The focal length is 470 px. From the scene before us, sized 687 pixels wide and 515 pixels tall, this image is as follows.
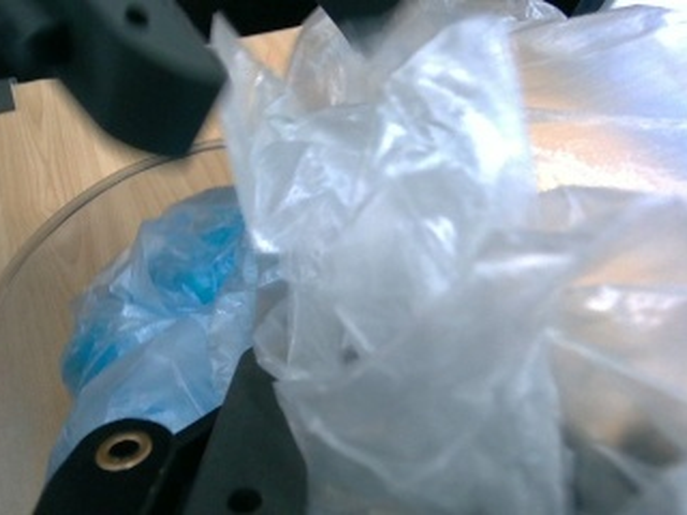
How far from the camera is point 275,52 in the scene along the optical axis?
488 millimetres

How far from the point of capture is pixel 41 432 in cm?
24.1

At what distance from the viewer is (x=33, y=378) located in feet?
0.841

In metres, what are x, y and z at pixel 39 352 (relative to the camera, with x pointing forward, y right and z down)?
(0.265, -0.183, 0.058)

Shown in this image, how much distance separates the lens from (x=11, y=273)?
0.946 feet

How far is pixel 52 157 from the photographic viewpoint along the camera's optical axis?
349 mm

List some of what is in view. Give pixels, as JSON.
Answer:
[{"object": "bag", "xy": [451, 267]}]

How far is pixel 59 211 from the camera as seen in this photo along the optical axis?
1.051ft

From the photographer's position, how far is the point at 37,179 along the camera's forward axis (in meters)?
0.333

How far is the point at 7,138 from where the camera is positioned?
35.4cm
